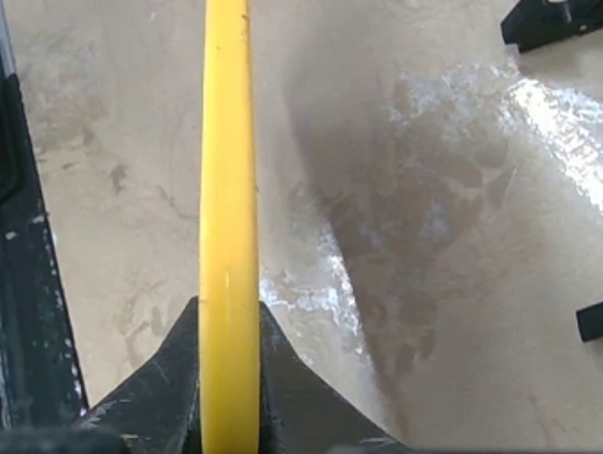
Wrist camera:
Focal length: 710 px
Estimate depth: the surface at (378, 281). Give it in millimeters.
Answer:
The surface at (378, 281) sits about 364 mm away.
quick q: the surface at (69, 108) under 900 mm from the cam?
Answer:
Yes
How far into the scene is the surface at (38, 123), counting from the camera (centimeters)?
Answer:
Looks like 56.6 cm.
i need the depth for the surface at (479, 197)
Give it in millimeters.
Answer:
Around 353 mm.
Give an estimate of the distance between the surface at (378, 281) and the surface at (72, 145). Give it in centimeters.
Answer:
approx 28.8 cm
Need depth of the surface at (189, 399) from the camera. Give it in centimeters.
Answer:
Approximately 9.4 cm.
